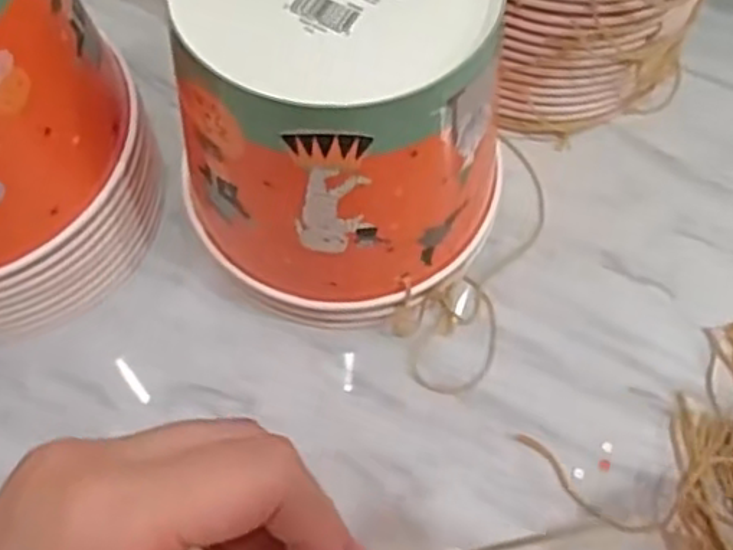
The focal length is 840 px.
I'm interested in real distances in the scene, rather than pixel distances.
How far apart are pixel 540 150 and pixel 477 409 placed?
153 mm

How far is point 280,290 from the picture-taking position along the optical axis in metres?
0.399

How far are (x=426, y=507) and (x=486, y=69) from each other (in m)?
0.199

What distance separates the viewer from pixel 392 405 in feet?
1.336

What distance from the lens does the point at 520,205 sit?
1.482ft

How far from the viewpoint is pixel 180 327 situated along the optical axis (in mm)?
419

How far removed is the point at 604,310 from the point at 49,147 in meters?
0.276

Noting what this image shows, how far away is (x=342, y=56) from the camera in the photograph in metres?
0.302

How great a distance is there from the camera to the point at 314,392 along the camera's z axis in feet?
1.344

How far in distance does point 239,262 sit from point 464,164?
0.119 metres

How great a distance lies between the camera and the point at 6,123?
30.9 centimetres

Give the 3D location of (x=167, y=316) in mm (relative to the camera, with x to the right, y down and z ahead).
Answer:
(-99, 19, 421)

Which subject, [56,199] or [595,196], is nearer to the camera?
[56,199]

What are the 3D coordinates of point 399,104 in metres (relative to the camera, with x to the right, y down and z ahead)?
(0.012, -0.062, 0.295)

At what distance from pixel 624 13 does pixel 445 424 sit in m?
0.212

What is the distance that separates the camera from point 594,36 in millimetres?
395

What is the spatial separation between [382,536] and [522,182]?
0.197m

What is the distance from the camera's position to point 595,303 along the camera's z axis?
433 mm

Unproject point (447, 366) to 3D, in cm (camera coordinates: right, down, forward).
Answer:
(3.9, 4.3, 41.5)

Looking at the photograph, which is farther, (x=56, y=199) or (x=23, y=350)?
(x=23, y=350)
